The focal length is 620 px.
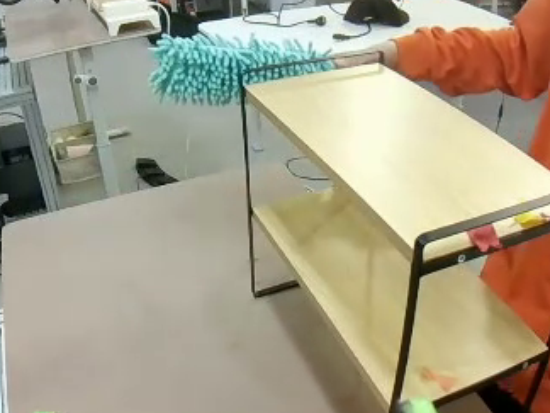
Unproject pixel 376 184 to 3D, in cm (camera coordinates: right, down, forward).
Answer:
(8.7, -1.9, 52.6)

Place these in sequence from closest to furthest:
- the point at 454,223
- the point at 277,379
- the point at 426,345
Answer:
the point at 454,223, the point at 426,345, the point at 277,379

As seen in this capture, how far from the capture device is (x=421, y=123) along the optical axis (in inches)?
23.81

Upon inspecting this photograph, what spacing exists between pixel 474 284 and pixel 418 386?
0.161 metres

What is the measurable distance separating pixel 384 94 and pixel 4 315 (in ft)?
2.247

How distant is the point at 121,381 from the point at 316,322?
0.284m

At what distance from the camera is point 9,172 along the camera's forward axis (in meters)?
2.620

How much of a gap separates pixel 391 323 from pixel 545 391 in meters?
0.231

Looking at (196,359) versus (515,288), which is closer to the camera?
(515,288)

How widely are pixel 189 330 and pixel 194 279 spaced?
11.4cm

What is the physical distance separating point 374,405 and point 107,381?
35.7 centimetres

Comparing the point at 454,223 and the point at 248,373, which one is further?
the point at 248,373

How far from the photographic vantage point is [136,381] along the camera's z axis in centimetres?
79.4

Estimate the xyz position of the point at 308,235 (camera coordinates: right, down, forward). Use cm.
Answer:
(4.3, 3.6, 79.3)

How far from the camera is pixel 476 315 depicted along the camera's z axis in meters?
0.622

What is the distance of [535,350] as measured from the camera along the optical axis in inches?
22.46

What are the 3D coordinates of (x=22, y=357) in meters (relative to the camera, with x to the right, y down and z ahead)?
(-0.369, 0.224, 0.843)

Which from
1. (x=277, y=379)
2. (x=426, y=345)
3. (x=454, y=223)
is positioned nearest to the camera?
(x=454, y=223)

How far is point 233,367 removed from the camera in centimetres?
80.7

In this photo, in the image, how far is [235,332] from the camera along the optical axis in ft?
2.836

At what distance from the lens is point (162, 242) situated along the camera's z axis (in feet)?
3.484

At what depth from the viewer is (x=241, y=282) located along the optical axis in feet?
3.133
